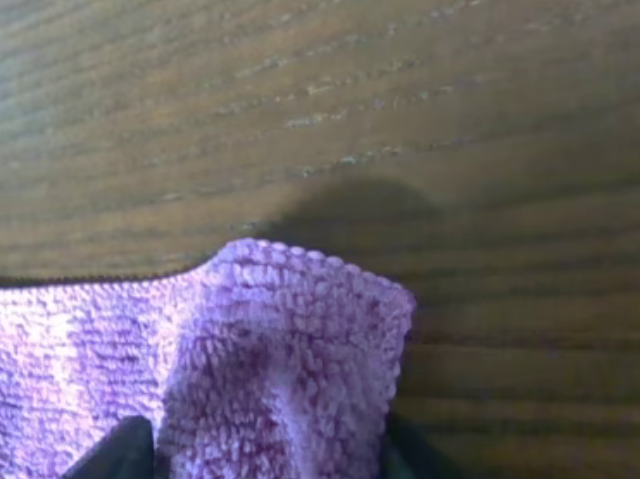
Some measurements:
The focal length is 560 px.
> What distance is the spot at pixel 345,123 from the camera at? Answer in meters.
Approx. 0.106m.
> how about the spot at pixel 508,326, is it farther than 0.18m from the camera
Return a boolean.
False
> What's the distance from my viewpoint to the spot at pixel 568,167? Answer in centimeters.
Approx. 9.1cm.
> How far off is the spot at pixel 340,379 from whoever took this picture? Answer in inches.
Approx. 3.5in.
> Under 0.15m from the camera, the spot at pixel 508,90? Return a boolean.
True
